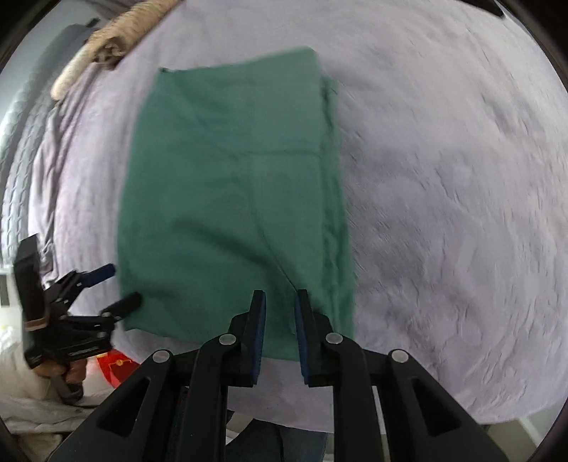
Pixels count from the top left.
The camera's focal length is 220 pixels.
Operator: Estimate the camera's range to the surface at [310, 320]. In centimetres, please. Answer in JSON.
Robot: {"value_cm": 9.7}
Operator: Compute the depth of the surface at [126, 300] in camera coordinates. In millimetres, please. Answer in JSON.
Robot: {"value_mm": 186}
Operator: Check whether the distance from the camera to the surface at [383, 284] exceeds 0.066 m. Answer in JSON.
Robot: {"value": true}
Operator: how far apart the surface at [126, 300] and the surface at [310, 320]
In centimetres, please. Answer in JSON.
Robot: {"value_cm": 20.0}
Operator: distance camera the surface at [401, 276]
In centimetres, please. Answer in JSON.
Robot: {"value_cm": 15.2}
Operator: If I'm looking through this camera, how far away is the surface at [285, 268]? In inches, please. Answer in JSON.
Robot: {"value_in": 6.1}
